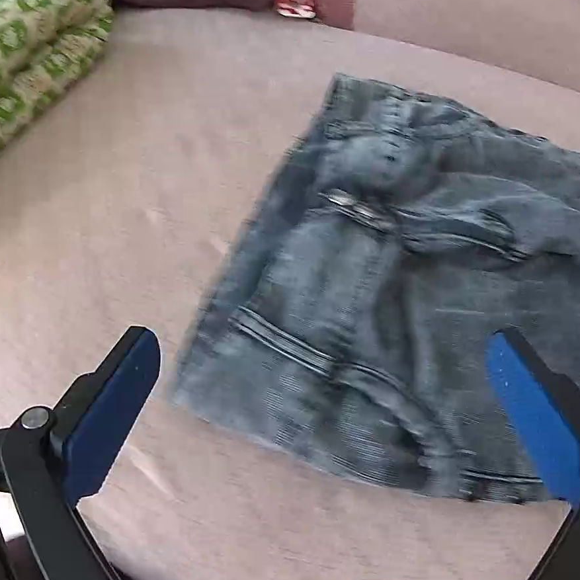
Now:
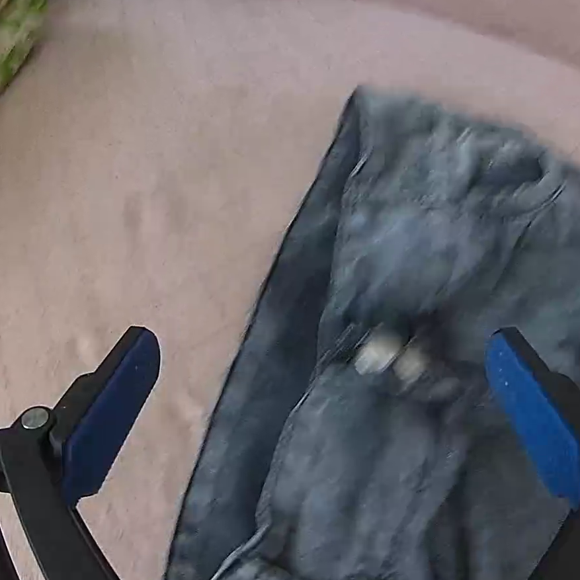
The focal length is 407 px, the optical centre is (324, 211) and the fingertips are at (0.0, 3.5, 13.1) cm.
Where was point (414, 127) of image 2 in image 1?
[374, 94]
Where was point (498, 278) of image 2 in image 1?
[430, 178]
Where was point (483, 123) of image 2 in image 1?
[425, 94]
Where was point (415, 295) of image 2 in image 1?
[368, 178]
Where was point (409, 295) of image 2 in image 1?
[364, 178]
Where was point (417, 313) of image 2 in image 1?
[369, 188]
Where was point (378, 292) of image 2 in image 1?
[343, 174]
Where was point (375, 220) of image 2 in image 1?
[346, 143]
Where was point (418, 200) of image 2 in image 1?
[374, 130]
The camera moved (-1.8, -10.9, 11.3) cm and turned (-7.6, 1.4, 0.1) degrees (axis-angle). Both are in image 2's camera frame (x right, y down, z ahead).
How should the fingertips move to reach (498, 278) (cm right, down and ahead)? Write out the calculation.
In image 1: (430, 178)
Lens distortion: significant, but it mostly cancels in the depth
Corrected for the turn = (430, 178) rotated by (7.6, -1.4, -0.1) degrees = (421, 123)
Shift in y = 123 − 278 = -155 px
Pixels from centre = 123 − 211 = -88 px
Depth = (focal length × move down − pixels from centre × move ahead) / shift = (407 × (-10.9) − (-88) × 11.3) / (-155) = (-4436.3 − (-994.4)) / (-155) = -3441.9 / (-155) = 22.2 cm
Right of the camera ≈ 10.3 cm
Down from the camera ≈ 4.0 cm
Offset = (right, down, depth) − fingertips = (10.3, 4.0, 22.2) − (0.0, 3.5, 13.1) = (10.3, 0.5, 9.1) cm
Would the fingertips close on that exact spot? no
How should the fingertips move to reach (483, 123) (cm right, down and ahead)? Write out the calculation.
In image 1: (425, 94)
Lens distortion: significant, but it mostly cancels in the depth
Corrected for the turn = (425, 94) rotated by (7.6, -1.4, -0.1) degrees = (419, 34)
Shift in y = 34 − 123 = -89 px
Pixels from centre = 34 − 211 = -177 px
Depth = (focal length × move down − pixels from centre × move ahead) / shift = (407 × (-10.9) − (-177) × 11.3) / (-89) = (-4436.3 − (-2000.1)) / (-89) = -2436.2 / (-89) = 27.4 cm
Right of the camera ≈ 11.6 cm
Down from the camera ≈ -6.4 cm
Offset = (right, down, depth) − fingertips = (11.6, -6.4, 27.4) − (0.0, 3.5, 13.1) = (11.6, -9.9, 14.3) cm
Would the fingertips close on that exact spot? no
